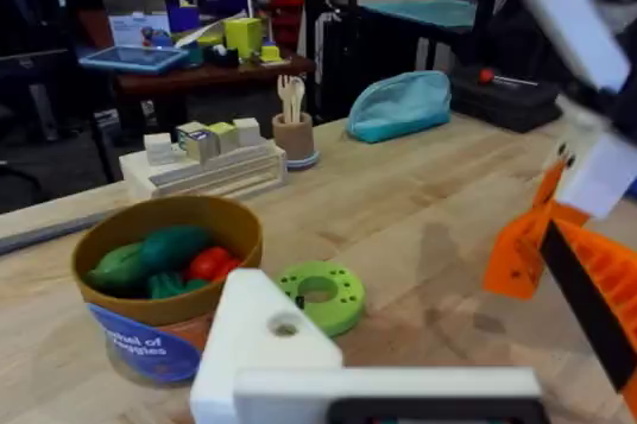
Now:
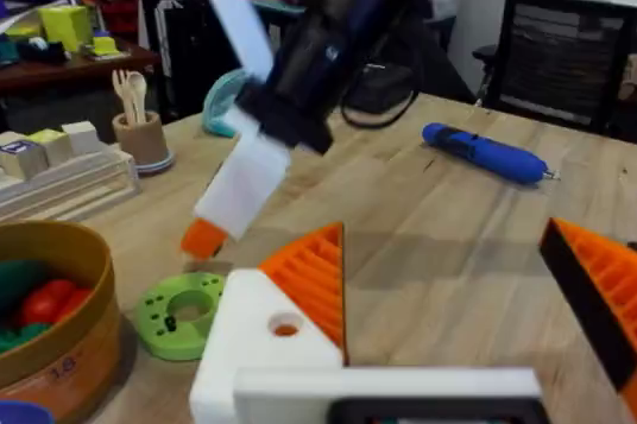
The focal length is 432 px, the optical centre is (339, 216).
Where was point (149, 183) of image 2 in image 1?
[295, 177]
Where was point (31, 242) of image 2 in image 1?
[203, 213]
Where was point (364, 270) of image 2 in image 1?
hidden
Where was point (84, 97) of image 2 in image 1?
[248, 98]
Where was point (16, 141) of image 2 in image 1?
[198, 130]
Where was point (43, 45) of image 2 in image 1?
[223, 52]
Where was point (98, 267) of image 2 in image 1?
[250, 242]
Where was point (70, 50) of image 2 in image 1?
[243, 56]
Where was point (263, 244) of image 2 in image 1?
[389, 245]
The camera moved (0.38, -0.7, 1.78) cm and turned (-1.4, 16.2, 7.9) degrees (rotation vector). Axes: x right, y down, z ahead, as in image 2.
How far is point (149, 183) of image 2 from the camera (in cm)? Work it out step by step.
In image 1: (295, 177)
Lens distortion: small
With the camera's turn undone = (295, 177) rotated by (1.4, -16.2, -7.9) degrees = (158, 179)
Shift in x = 158 - 149 = 9 px, too small to triangulate
Depth by eye: about 57.0 cm
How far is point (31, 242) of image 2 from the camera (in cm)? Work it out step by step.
In image 1: (203, 213)
Lens distortion: small
With the camera's turn undone = (203, 213) rotated by (1.4, -16.2, -7.9) degrees = (52, 232)
Shift in x = 52 - 31 = 21 px
Pixels from centre = 52 - 339 = -287 px
Depth = (focal length * move right - pixels from centre * move ahead) / shift = (432 * 0.38 - (-287) * 1.78) / 21 = (164.16 - (-510.86)) / 21 = 675.02 / 21 = 32.1 cm
